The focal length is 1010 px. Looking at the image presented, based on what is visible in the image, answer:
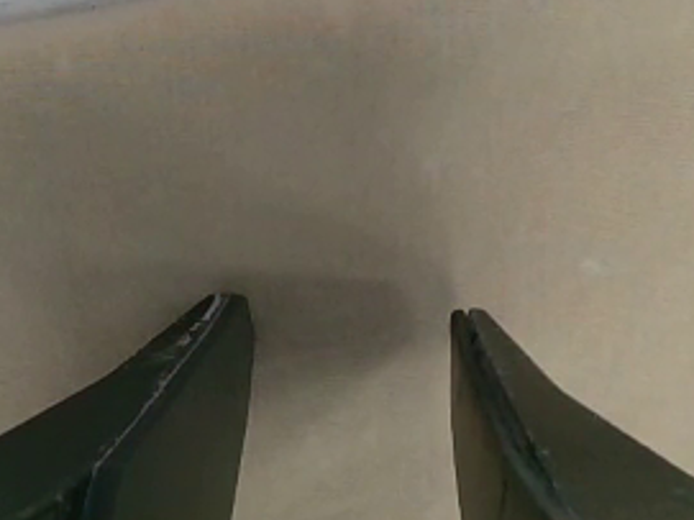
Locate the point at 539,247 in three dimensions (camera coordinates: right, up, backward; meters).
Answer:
(0.032, 0.002, -0.166)

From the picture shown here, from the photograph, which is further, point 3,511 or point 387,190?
point 387,190

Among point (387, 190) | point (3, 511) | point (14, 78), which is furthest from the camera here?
point (387, 190)

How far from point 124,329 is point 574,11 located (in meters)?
0.082

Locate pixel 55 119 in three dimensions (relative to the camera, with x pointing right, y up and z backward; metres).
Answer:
(-0.038, 0.018, -0.131)

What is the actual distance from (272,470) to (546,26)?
8.7cm

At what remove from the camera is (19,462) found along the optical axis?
88mm

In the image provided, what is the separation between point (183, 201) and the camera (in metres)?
0.142

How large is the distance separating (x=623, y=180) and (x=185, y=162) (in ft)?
0.237

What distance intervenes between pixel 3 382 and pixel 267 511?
0.053 metres

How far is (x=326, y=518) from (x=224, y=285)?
0.056m

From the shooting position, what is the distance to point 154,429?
9.6 cm

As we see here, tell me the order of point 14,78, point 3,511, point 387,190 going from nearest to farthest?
1. point 3,511
2. point 14,78
3. point 387,190

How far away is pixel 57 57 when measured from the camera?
128 millimetres

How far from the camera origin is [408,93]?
0.143m

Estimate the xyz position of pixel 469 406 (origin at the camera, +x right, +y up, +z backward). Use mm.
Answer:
(14, -17, -116)

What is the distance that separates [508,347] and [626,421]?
0.082 m

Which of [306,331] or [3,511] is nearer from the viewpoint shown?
[3,511]

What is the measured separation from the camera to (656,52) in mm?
153

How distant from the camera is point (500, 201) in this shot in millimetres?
159

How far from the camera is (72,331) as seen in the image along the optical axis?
0.492ft

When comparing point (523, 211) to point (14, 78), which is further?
point (523, 211)

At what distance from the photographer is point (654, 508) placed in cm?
7.6
